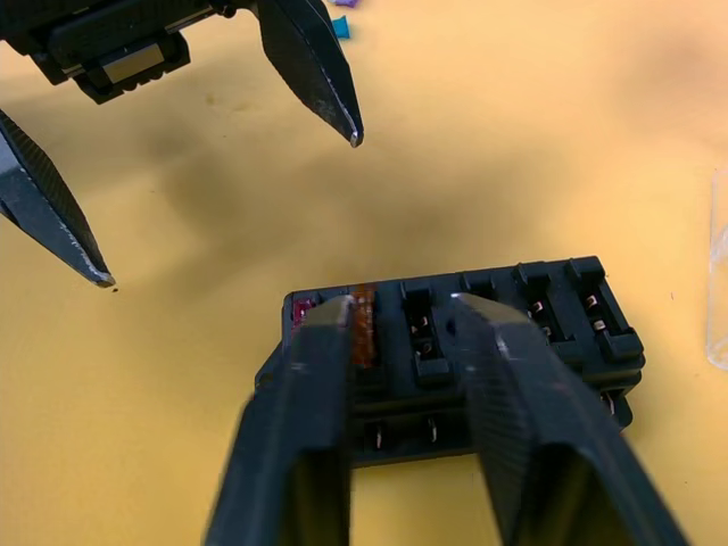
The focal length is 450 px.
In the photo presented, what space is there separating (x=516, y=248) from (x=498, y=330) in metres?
0.098

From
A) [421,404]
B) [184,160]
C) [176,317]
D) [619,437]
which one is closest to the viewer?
[619,437]

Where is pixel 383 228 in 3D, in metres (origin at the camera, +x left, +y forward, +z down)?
(-0.009, 0.173, -0.016)

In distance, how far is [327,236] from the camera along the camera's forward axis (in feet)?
0.561

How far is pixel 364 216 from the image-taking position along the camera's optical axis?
0.580 ft

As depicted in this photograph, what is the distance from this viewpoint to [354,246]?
168mm

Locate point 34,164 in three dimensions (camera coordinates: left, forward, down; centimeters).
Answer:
(7.7, 10.4, -2.5)

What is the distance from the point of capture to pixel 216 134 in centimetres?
20.4

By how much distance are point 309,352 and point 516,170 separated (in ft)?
0.496

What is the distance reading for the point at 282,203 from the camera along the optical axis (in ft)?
0.594

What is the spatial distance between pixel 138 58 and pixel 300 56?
4.9 cm

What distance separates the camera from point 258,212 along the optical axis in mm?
178

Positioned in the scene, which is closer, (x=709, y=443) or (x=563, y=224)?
(x=709, y=443)

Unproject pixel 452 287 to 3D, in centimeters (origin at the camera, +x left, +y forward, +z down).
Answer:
(-2.6, 12.9, 0.5)

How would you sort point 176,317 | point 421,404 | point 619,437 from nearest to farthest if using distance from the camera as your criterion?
point 619,437 → point 421,404 → point 176,317

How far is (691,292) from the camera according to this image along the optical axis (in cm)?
15.3

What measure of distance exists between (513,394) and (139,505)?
106 millimetres

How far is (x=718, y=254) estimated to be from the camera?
162 millimetres

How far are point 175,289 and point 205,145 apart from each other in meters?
0.077

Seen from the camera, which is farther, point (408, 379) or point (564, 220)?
point (564, 220)

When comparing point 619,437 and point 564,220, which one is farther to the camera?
point 564,220

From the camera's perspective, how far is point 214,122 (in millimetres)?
207
